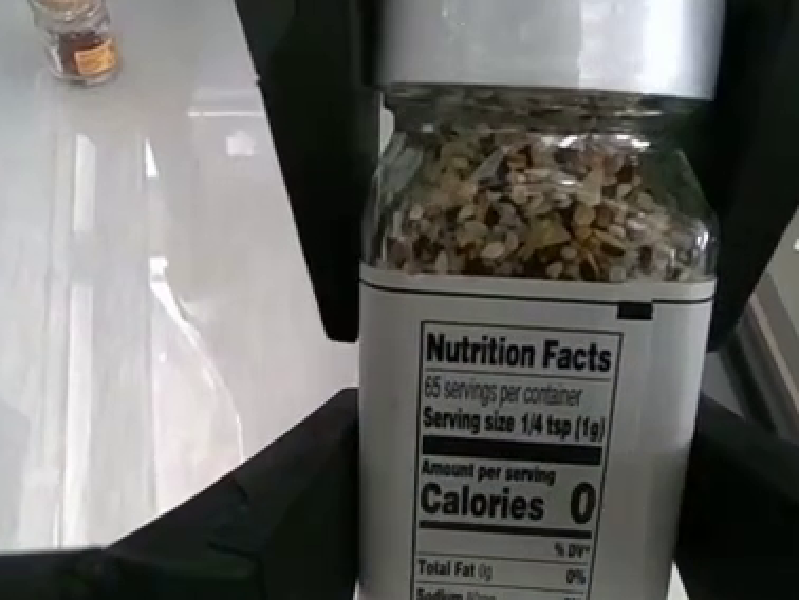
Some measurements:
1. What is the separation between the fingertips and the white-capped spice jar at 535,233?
~40 mm
